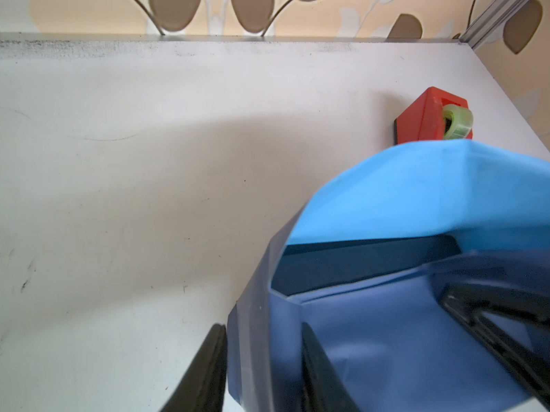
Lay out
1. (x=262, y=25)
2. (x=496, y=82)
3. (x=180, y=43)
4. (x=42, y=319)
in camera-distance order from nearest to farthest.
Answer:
(x=42, y=319) → (x=180, y=43) → (x=262, y=25) → (x=496, y=82)

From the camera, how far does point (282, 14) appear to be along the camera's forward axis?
1.244 ft

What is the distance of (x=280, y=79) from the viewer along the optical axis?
346mm

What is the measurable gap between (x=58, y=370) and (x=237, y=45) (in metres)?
0.410

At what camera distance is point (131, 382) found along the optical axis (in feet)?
0.580

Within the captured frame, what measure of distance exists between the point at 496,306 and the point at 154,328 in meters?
0.231

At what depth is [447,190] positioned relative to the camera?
111 millimetres

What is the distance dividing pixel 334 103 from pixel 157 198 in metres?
0.283

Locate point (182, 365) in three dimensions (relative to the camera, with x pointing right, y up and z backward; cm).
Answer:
(-7.9, -12.7, -19.0)

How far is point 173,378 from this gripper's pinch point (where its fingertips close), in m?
0.146

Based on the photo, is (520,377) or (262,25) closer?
(520,377)

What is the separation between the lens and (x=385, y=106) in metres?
0.387

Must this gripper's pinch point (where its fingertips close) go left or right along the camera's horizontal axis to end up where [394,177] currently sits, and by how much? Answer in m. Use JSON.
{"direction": "right", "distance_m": 0.056}

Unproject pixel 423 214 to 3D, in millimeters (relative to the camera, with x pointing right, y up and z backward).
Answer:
(76, -4, -123)

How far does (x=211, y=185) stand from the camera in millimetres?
256

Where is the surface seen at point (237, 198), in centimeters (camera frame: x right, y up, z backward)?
(-4.3, 0.8, -25.9)

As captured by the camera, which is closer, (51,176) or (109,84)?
(51,176)

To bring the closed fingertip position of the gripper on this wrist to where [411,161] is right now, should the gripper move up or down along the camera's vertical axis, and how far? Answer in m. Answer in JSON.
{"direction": "up", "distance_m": 0.067}

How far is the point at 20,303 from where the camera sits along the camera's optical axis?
0.174m

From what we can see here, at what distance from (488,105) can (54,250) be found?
70.0 cm

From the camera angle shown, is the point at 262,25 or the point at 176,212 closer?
the point at 176,212

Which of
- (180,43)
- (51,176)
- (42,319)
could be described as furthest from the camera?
(180,43)

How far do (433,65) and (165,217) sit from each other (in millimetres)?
555

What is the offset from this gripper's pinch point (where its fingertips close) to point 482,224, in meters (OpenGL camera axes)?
(0.116, 0.042, -0.035)

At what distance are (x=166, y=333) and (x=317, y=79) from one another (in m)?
0.375

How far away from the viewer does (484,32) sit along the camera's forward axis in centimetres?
54.5

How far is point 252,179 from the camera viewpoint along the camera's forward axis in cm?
27.3
